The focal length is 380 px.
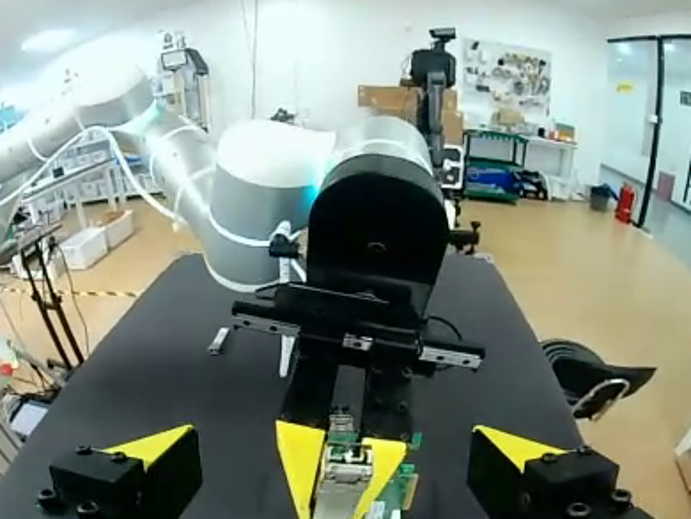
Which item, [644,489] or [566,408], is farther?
[644,489]

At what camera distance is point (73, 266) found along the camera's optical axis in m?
2.584

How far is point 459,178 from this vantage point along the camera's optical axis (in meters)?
3.285

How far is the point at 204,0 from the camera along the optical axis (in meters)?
3.171

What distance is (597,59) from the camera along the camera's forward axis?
3.273 m

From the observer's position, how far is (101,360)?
1.512 ft

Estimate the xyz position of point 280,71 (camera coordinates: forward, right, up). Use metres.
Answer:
(3.502, -0.661, 1.965)

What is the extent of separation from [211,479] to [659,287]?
3.017m

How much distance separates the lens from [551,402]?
381 mm

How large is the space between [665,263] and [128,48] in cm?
611.4

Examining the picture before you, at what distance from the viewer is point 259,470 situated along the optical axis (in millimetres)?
319

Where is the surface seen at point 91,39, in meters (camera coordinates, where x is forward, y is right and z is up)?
(3.365, -3.225, 2.959)

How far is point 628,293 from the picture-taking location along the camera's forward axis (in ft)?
6.544

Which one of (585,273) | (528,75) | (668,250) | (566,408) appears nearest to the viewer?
(566,408)

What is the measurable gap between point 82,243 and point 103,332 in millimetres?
1265

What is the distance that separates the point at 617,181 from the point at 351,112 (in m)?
3.284

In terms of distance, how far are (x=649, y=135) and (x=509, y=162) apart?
5.870 feet

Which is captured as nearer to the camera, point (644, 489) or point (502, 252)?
point (644, 489)

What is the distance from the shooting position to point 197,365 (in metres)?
0.461

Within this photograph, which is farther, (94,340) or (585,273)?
(585,273)

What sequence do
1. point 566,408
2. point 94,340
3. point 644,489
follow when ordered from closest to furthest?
point 566,408
point 644,489
point 94,340

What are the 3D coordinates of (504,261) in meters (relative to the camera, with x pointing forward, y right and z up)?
(2.408, 1.083, 0.006)

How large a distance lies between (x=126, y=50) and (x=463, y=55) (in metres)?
3.871
